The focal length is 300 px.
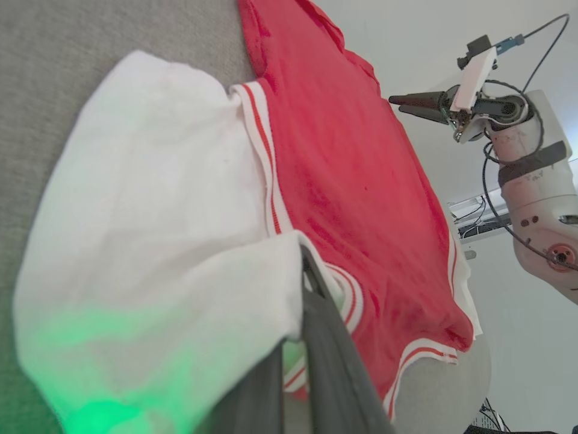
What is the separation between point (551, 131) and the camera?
1.164 ft

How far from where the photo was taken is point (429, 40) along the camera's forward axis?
54.8cm

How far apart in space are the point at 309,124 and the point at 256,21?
0.243 ft

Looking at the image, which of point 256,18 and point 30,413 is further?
point 256,18

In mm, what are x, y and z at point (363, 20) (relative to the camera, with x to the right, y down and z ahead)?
(129, -339, 496)

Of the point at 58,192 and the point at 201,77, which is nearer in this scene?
the point at 58,192

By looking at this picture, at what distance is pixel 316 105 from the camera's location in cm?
20.8

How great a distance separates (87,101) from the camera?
0.100 meters

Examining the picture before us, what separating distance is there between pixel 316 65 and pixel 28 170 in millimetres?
199

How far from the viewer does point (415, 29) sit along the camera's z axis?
0.525 meters

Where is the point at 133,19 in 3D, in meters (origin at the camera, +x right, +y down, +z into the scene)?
(-0.066, -0.084, 0.122)

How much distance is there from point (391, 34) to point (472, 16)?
14.8 cm

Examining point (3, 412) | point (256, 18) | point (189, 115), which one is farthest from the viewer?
point (256, 18)

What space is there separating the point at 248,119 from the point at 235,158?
0.082 feet

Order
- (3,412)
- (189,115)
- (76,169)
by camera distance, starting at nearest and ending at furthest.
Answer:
(3,412) → (76,169) → (189,115)

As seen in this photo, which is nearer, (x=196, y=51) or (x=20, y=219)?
(x=20, y=219)

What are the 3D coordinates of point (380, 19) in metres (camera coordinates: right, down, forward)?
(0.159, -0.343, 0.499)

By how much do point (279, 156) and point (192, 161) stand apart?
53 mm

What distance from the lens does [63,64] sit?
3.84 inches

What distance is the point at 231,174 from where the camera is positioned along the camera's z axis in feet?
0.449

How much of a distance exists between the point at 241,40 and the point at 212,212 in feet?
0.383

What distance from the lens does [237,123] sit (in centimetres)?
14.8

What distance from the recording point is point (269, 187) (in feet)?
0.492
